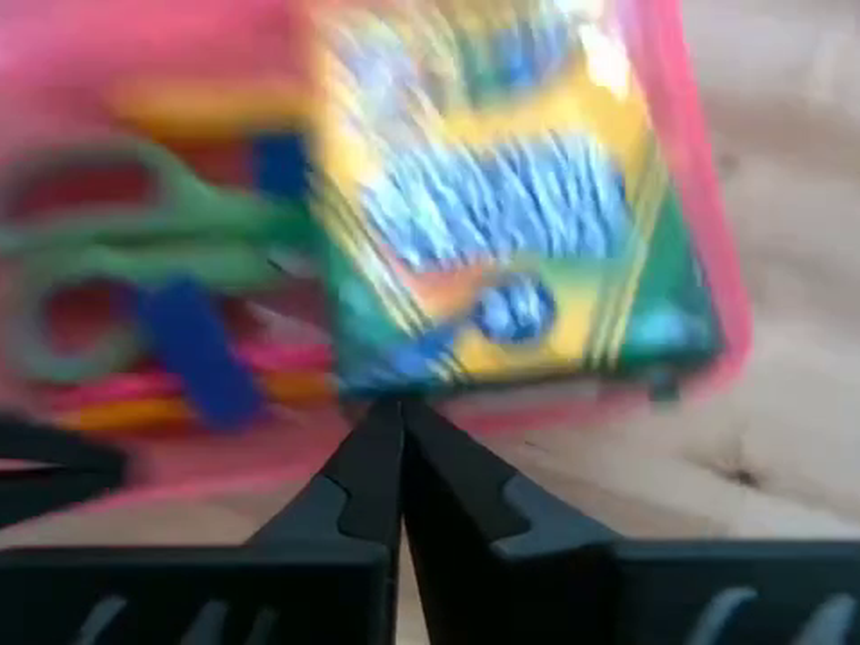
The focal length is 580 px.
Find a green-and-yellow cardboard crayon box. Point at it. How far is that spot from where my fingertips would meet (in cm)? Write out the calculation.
Where the fingertips would meet: at (406, 422), depth ≈ 10.9 cm
Green-and-yellow cardboard crayon box: at (515, 275), depth ≈ 11.4 cm
Forward = object depth - fingertip depth = 11.4 - 10.9 = 0.5 cm
Right of the fingertips ≈ 2.2 cm
Down from the fingertips ≈ -2.8 cm
Total distance = sqrt(forward^2 + right^2 + down^2) = sqrt(0.5^2 + 2.2^2 + (-2.8)^2) = 3.6 cm
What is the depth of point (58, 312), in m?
0.17
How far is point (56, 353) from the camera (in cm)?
16.5
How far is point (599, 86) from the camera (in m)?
0.12
